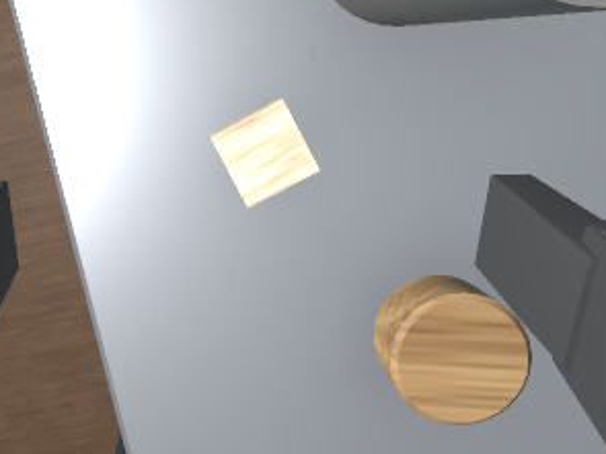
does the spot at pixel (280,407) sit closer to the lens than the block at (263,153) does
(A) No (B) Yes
A

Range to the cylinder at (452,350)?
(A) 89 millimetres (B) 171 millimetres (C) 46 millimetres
B

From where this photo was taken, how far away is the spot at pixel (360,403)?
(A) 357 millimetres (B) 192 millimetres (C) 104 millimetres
B

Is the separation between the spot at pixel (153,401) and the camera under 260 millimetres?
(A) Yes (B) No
A

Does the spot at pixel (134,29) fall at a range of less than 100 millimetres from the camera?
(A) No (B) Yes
A

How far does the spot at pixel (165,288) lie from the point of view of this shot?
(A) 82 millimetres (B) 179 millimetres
B

